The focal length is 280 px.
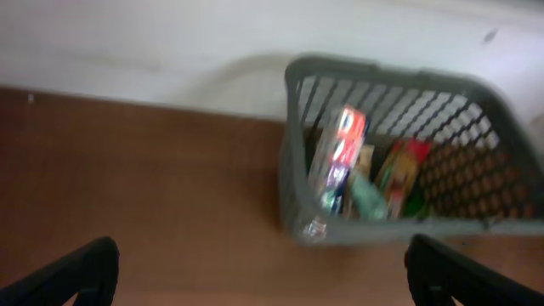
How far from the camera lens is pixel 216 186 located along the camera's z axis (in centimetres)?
61.3

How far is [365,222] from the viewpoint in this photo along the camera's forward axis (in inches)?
14.90

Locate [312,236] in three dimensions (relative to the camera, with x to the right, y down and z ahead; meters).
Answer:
(0.071, 0.147, 0.490)

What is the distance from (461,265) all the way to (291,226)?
0.430 meters

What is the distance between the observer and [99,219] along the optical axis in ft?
1.741

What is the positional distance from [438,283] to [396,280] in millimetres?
589

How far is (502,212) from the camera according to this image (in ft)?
1.605

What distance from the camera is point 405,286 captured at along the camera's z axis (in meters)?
0.579

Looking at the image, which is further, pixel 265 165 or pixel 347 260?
pixel 265 165

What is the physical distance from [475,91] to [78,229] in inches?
31.80

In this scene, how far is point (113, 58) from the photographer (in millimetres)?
572

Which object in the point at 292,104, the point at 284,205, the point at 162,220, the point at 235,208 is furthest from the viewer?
the point at 235,208

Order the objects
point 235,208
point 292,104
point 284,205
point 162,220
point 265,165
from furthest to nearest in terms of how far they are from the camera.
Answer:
point 265,165, point 235,208, point 162,220, point 284,205, point 292,104

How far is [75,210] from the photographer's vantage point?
0.530 m

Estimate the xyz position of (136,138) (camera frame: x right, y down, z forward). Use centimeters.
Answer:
(-31.4, -3.6, 63.5)

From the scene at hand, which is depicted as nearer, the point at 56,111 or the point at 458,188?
the point at 458,188

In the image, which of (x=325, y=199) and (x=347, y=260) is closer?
(x=325, y=199)

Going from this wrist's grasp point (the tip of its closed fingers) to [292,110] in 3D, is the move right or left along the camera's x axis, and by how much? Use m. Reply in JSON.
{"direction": "right", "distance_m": 0.031}

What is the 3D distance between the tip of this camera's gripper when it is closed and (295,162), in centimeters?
28.8

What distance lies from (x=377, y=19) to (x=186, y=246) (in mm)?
558

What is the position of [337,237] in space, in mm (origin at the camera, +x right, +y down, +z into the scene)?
(119, 155, 508)

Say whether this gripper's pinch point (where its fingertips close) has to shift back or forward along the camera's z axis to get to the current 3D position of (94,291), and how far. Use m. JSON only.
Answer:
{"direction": "back", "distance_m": 0.019}

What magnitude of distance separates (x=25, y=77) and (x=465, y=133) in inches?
38.17

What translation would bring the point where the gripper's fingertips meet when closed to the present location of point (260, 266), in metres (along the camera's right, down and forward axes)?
(-0.023, 0.189, 0.449)

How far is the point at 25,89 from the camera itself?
2.114 feet

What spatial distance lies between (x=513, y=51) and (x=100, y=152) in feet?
2.936

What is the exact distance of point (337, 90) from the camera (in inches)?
21.26
